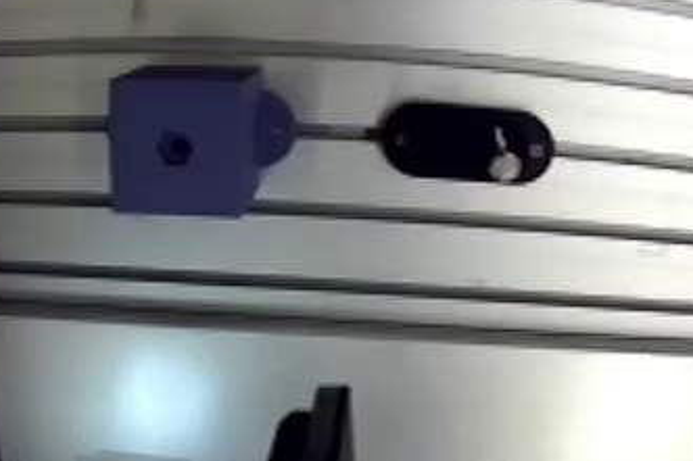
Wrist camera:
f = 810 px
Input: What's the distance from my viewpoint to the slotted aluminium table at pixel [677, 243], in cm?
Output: 51.6 centimetres
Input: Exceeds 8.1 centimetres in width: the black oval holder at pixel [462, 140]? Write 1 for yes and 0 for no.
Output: 0
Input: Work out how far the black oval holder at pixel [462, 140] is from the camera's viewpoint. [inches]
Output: 18.5 inches
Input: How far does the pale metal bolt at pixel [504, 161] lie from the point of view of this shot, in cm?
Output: 43.4 centimetres
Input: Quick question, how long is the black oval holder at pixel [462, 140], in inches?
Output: 4.2 inches
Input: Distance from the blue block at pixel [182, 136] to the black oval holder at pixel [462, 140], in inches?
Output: 6.5 inches
